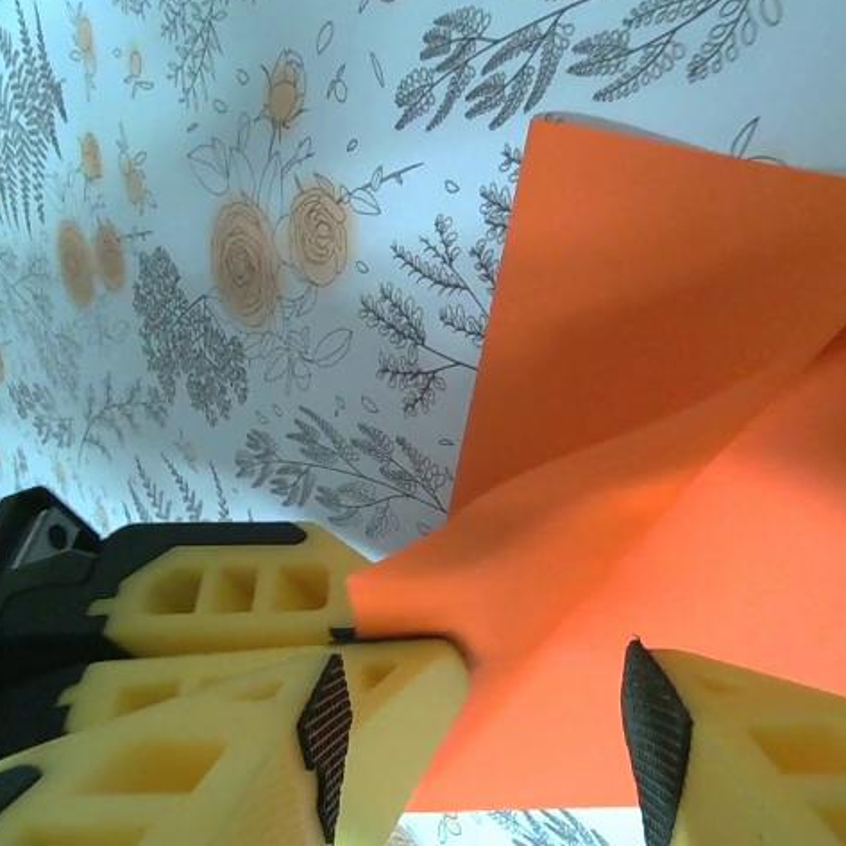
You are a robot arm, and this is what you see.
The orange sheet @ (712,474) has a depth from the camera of 5 inches.
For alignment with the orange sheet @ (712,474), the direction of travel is right.
